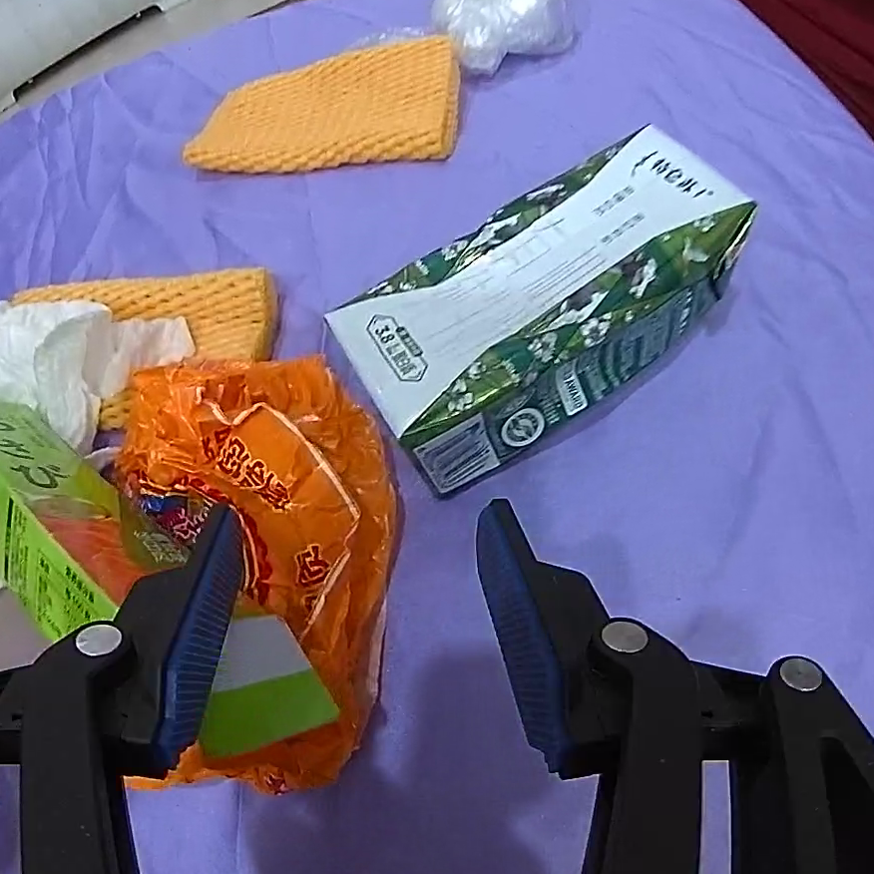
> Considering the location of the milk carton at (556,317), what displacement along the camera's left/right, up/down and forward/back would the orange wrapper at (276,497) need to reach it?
Right by 0.069 m, up by 0.044 m, back by 0.003 m.
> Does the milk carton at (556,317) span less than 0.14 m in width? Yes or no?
Yes.
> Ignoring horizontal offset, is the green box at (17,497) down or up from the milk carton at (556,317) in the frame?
Down.
